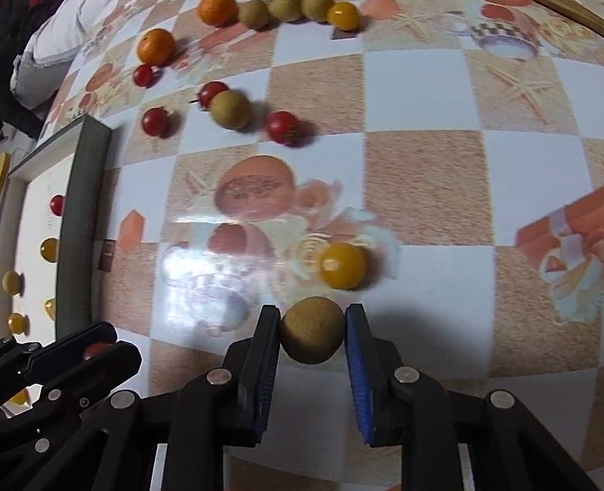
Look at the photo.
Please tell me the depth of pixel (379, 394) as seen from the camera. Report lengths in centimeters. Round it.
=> 7 cm.
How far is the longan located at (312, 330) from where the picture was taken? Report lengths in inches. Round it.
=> 4 in.
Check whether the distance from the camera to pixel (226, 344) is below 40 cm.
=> Yes.
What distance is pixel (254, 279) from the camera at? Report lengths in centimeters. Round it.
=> 17 cm.
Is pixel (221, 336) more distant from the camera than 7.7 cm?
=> Yes.
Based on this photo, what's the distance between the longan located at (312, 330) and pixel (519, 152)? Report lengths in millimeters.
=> 138 mm.
